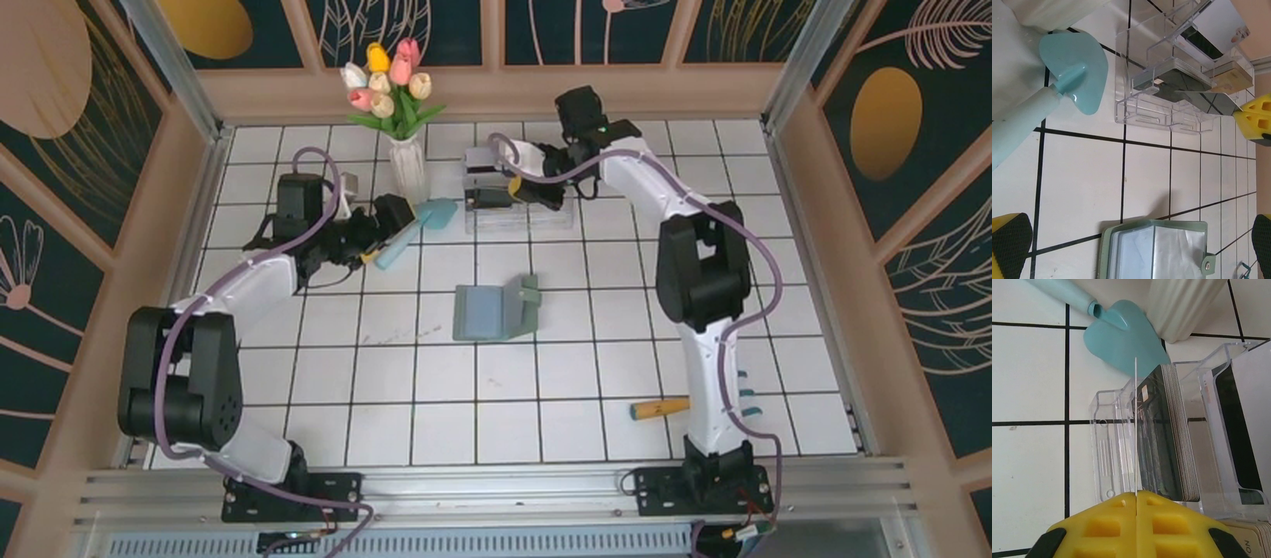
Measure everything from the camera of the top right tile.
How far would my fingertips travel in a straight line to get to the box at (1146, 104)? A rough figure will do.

9 inches

